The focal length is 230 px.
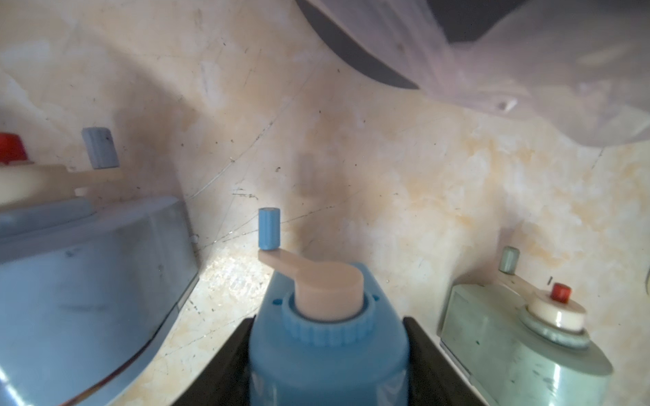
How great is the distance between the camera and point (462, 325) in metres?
0.19

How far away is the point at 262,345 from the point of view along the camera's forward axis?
75 millimetres

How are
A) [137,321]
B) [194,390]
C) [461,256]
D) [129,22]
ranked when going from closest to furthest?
[194,390] → [137,321] → [129,22] → [461,256]

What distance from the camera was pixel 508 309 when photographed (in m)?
0.17

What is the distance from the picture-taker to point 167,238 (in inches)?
4.88

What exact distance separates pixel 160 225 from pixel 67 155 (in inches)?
2.99

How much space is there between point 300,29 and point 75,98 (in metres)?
0.13

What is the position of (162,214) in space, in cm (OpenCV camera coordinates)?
(-8.5, 0.6, 12.1)

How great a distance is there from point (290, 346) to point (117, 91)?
160 millimetres

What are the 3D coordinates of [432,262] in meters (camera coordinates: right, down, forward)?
(0.093, 0.049, 0.200)

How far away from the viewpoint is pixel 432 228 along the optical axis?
0.634 ft

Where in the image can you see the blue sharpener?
(328, 352)

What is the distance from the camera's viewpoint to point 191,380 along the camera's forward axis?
179 millimetres

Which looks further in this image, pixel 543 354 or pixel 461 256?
pixel 461 256

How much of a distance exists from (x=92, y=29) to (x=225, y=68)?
0.221 feet

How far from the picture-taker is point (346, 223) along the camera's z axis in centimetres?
17.7

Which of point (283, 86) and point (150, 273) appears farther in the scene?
point (283, 86)

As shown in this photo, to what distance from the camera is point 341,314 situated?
7.7 cm
